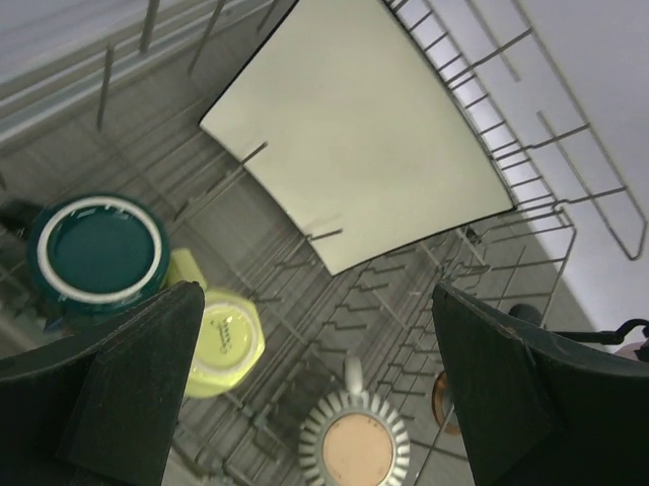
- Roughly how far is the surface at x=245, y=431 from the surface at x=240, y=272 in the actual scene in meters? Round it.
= 0.16
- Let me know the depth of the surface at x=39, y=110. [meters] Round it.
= 0.35
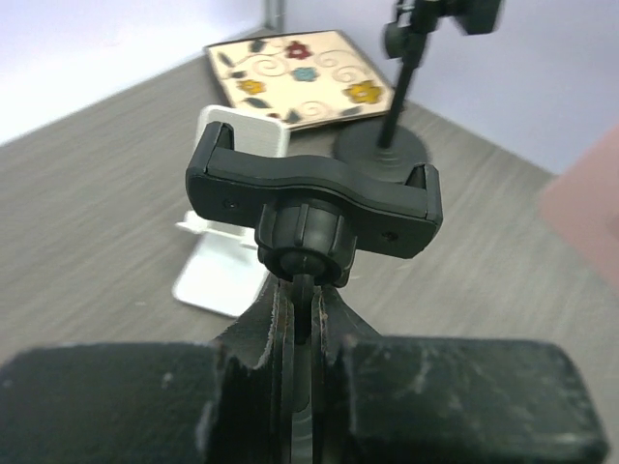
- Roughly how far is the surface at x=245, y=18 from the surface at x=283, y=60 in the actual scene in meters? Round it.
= 0.16
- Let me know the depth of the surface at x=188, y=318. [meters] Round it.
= 0.30
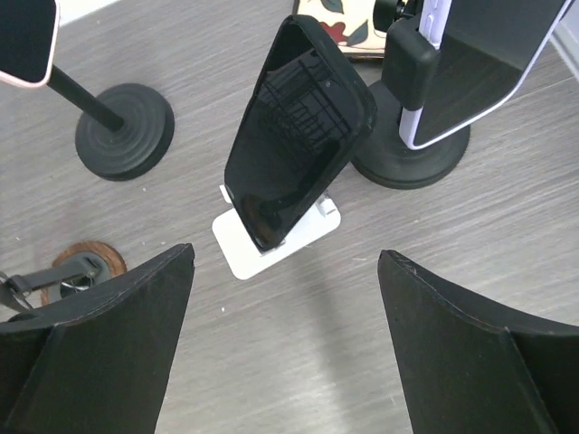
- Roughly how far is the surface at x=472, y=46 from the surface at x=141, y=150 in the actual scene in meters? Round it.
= 0.31
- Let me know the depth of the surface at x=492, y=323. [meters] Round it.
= 0.07
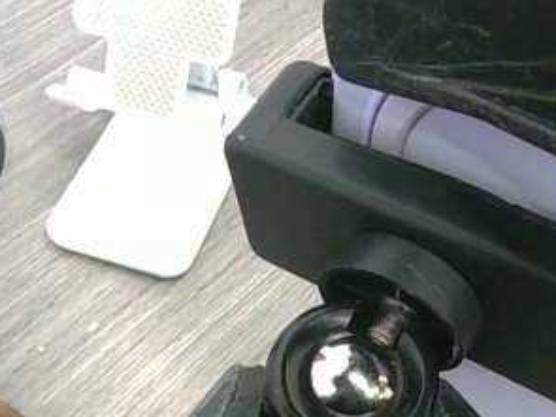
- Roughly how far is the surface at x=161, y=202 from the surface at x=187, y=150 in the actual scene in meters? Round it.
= 0.03
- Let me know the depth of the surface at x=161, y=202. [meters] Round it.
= 0.34
